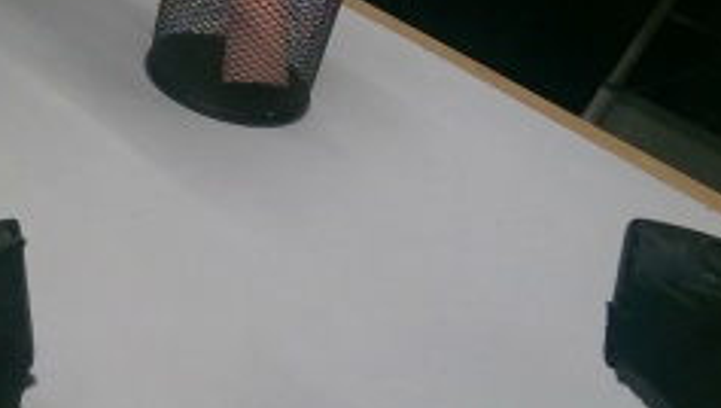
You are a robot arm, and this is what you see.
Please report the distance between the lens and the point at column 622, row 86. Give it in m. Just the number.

1.691

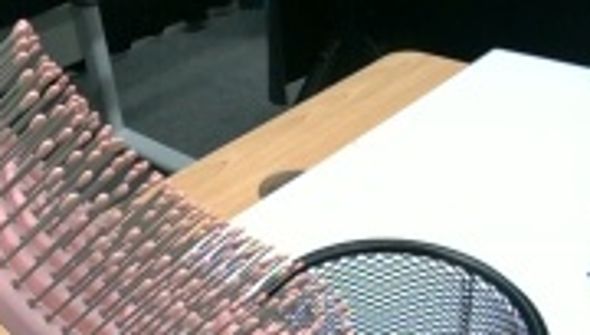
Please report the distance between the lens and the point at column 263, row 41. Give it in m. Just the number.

2.406

